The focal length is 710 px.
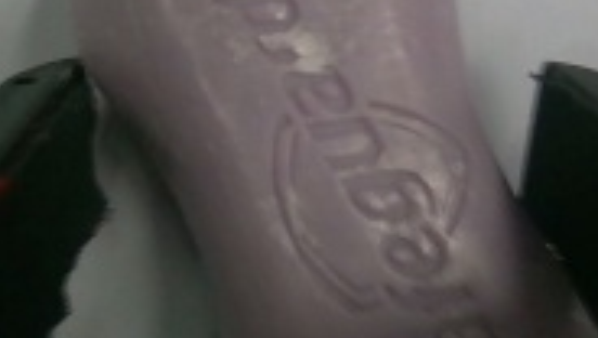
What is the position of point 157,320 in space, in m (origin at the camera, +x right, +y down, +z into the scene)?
(-0.022, 0.023, 0.109)

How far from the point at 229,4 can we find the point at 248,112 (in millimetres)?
12

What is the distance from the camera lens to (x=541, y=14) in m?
0.12

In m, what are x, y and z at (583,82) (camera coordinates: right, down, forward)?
(0.033, -0.010, 0.085)

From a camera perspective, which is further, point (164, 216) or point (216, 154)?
point (164, 216)

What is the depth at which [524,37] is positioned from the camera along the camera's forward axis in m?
0.12

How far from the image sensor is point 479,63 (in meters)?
0.12

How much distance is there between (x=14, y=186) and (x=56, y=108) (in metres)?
0.01

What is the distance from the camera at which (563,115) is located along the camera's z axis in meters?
0.09

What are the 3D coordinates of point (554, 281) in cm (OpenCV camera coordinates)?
(2.7, 1.2, 7.9)

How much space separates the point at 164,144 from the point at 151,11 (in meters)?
0.02

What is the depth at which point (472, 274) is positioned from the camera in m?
0.07

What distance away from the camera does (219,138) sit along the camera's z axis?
0.08m

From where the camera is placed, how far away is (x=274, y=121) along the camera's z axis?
81 millimetres

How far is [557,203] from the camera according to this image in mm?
88

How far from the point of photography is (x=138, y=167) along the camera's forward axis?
10.8 cm

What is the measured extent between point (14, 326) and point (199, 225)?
0.83 inches

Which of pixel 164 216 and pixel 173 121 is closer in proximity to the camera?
pixel 173 121

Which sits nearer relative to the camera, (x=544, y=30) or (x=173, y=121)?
(x=173, y=121)

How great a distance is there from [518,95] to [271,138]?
0.05 m
